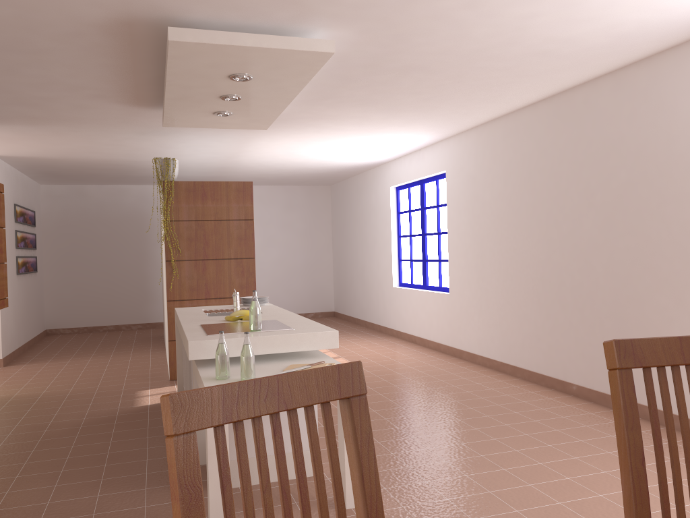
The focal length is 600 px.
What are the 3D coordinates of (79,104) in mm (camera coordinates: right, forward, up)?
(-2154, 4855, 1251)

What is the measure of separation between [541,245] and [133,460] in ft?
12.1

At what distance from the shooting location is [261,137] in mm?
6440

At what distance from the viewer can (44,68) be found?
391cm

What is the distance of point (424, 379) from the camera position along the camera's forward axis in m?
5.70

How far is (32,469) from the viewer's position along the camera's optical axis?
3.56 metres

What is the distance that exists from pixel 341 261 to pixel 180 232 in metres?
5.12

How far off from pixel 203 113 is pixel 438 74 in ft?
6.02

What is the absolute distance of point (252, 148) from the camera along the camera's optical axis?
7.12 m

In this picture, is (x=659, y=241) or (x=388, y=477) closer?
(x=388, y=477)

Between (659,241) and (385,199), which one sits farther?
(385,199)

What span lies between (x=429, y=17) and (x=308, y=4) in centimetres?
68

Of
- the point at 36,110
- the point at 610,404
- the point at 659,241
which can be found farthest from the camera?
the point at 36,110

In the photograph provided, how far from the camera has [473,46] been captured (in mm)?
3746

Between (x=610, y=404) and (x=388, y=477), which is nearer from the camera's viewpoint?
(x=388, y=477)

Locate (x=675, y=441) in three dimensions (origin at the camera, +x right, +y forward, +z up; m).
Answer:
(0.62, 1.13, -0.34)

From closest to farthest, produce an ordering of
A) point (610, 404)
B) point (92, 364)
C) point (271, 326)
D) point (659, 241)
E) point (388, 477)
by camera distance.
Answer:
point (388, 477)
point (271, 326)
point (659, 241)
point (610, 404)
point (92, 364)

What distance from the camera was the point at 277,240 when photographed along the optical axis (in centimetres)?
1110

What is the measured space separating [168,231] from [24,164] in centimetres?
312

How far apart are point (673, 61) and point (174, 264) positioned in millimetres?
4586

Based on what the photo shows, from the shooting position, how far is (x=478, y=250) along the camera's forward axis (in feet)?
20.6

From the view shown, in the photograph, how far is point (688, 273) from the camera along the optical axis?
3.82 meters

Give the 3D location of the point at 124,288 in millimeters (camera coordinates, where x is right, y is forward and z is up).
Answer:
(-3789, 10290, -505)
